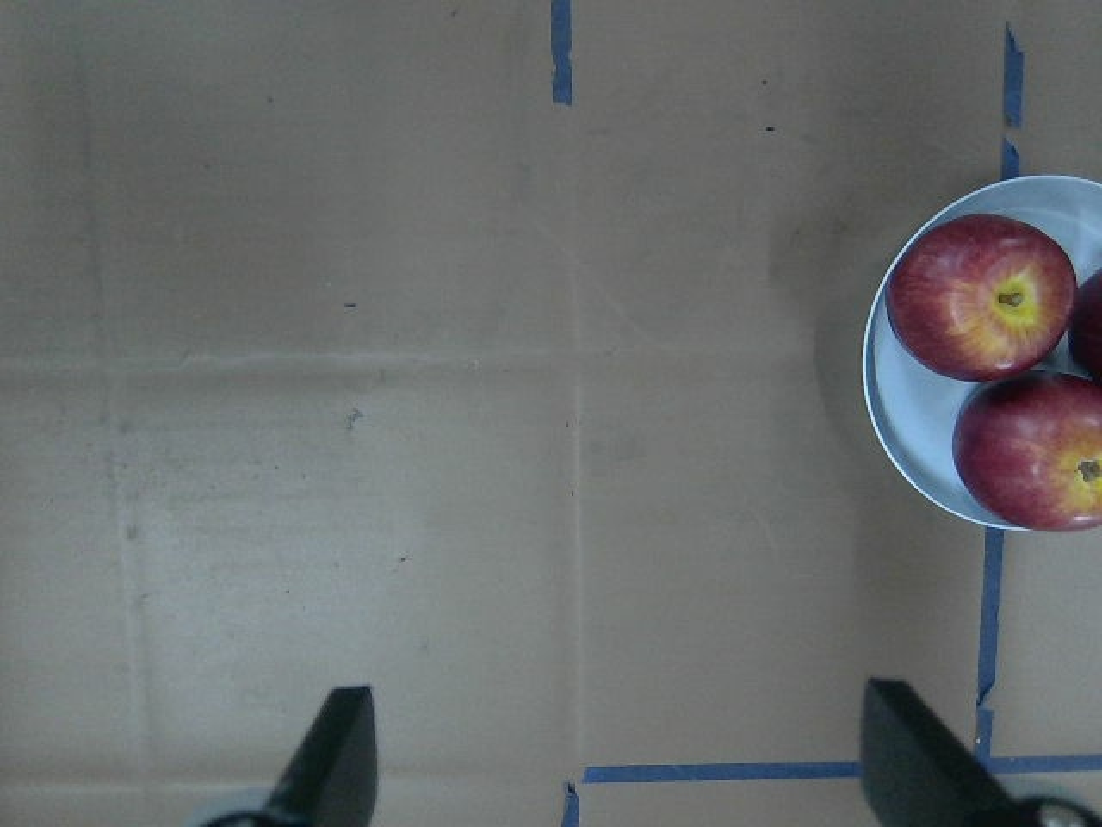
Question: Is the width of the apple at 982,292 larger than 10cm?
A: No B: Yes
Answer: A

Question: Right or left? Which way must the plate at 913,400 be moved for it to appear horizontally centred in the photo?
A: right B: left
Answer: B

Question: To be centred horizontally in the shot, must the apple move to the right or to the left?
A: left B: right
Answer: A

